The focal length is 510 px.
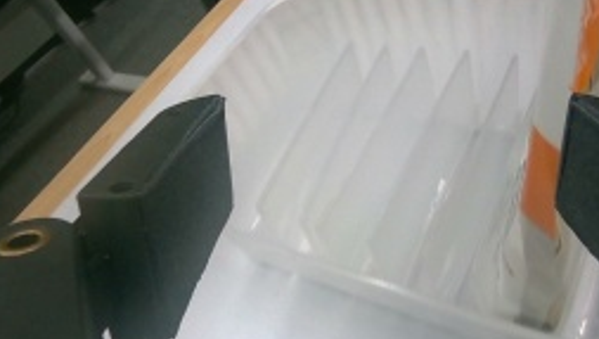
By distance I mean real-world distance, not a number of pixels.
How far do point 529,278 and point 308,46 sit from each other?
20.7 centimetres

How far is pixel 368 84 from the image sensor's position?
1.023ft

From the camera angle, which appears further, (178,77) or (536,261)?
(178,77)

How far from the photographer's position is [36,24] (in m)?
1.628

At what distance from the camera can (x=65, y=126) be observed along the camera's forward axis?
1.781 metres

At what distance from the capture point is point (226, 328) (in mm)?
282

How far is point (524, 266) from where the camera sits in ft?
0.528

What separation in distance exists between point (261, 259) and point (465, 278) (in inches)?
4.37

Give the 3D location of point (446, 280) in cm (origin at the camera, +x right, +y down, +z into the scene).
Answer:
(7.3, 5.5, 24.8)

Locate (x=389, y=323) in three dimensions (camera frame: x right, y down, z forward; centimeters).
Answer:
(4.4, 7.4, 24.8)

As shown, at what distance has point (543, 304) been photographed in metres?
0.170

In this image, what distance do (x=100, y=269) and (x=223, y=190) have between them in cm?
3.1

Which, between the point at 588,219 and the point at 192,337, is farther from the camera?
the point at 192,337

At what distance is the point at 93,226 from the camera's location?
0.256 feet

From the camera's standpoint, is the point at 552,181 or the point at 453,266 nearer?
the point at 552,181

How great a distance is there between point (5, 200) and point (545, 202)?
1758 mm

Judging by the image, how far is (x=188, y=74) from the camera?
0.469 m
